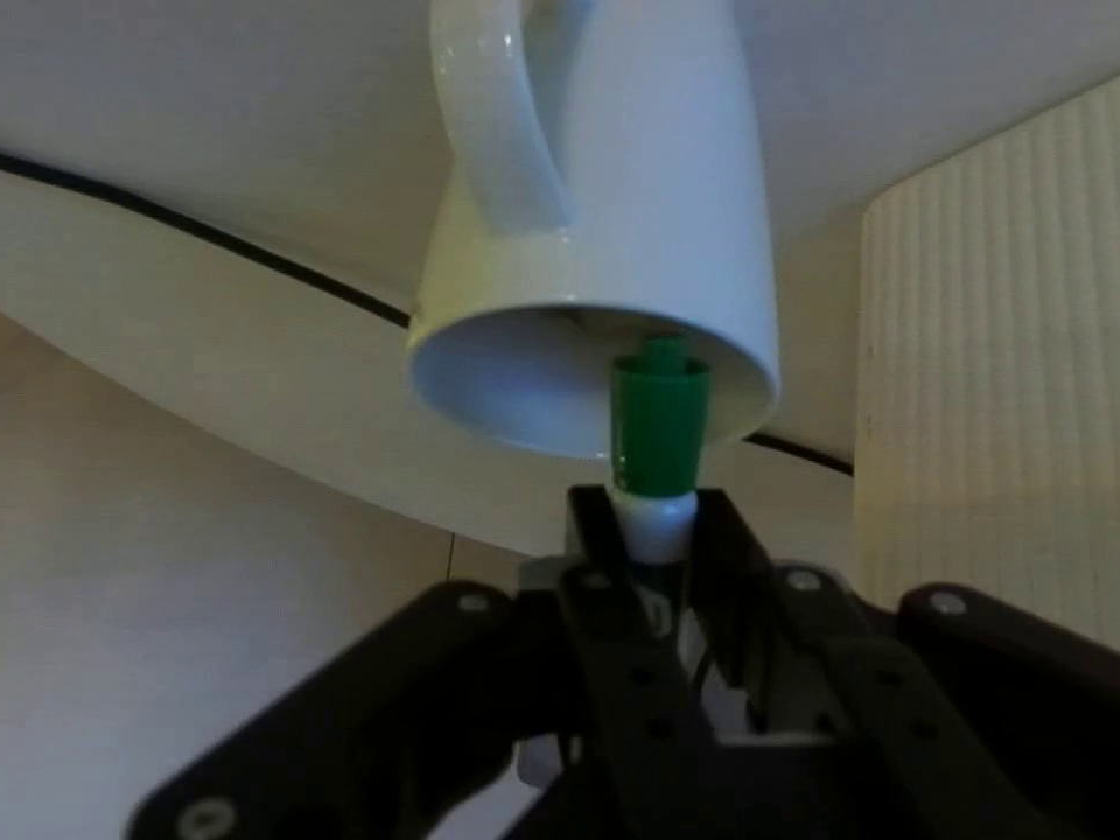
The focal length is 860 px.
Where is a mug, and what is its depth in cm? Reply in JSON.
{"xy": [599, 240], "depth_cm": 16.3}
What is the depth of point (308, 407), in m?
0.520
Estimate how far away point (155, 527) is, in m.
1.545
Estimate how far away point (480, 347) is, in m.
0.219
